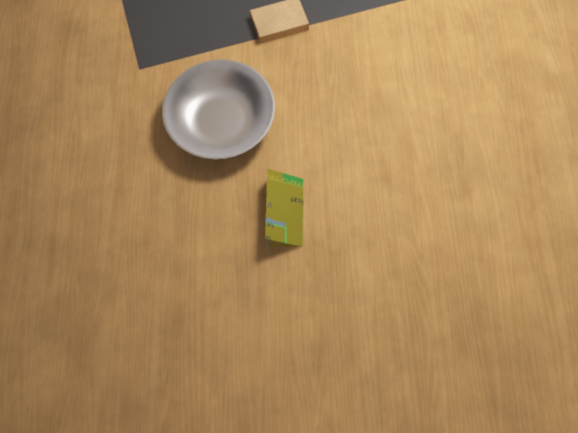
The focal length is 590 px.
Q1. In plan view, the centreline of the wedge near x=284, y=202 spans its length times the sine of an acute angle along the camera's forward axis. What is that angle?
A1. 89°

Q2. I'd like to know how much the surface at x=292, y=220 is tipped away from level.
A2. 36°

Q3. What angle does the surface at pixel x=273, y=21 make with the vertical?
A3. 90°

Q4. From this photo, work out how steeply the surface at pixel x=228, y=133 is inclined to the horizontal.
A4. 0°

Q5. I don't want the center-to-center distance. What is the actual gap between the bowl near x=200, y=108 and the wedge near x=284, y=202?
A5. 4 centimetres

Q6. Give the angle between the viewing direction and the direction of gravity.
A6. 19°

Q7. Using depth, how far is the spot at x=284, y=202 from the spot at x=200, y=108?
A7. 19 centimetres

